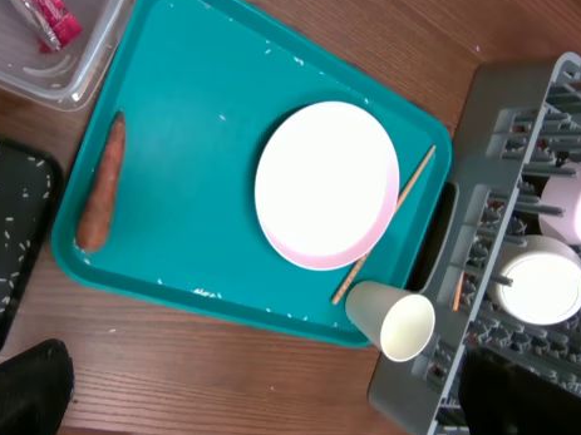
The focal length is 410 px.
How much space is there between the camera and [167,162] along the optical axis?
0.39 metres

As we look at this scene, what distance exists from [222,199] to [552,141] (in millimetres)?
482

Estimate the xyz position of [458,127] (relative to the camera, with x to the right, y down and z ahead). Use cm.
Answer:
(22.3, -12.0, 55.4)

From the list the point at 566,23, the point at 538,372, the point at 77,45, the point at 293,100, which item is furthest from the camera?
the point at 538,372

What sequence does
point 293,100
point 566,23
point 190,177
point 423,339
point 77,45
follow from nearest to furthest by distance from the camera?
point 77,45 → point 190,177 → point 293,100 → point 423,339 → point 566,23

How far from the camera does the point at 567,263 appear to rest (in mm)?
546

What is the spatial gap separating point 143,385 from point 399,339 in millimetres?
280

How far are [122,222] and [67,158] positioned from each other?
7.5 centimetres

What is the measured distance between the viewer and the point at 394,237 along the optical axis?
0.53 m

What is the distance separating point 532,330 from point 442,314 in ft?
0.87

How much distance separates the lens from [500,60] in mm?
539

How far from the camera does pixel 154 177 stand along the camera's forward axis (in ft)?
1.26

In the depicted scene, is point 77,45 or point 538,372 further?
point 538,372

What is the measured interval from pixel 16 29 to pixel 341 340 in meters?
0.46

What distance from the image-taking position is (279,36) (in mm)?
412

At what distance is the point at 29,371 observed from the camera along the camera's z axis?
7.6cm

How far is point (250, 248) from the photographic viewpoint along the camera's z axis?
0.45 m

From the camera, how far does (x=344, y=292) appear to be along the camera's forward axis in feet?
1.69

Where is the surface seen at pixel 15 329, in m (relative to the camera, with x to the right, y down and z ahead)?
(-0.252, 0.102, 0.356)

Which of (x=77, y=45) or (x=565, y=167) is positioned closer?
(x=77, y=45)

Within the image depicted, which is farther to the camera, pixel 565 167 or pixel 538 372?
pixel 538 372

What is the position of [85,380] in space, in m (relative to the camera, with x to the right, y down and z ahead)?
(-0.204, 0.163, 0.392)

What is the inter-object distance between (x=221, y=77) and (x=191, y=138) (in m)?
0.07
